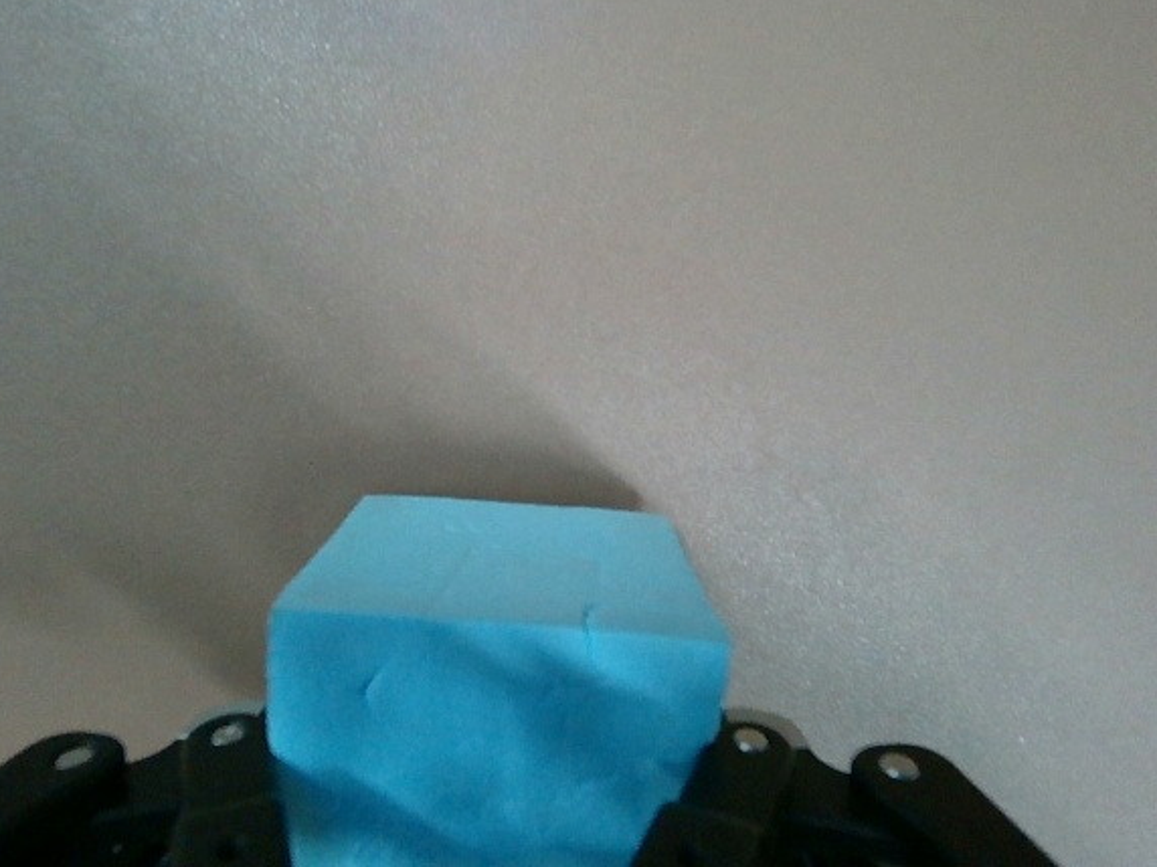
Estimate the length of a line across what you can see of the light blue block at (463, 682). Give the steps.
True size ≈ 6.0 cm
Edges: (270, 682), (725, 682)
Size in pixels = 725 − 270 = 455 px
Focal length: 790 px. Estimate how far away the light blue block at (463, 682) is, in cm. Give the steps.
Distance = focal length × true size / size in pixels = 790 × 6.0 / 455 = 10.4 cm
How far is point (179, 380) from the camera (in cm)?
15.7
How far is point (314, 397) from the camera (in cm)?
16.0
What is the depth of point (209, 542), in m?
0.161
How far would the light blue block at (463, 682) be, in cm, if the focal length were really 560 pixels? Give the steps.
Distance = focal length × true size / size in pixels = 560 × 6.0 / 455 = 7.4 cm
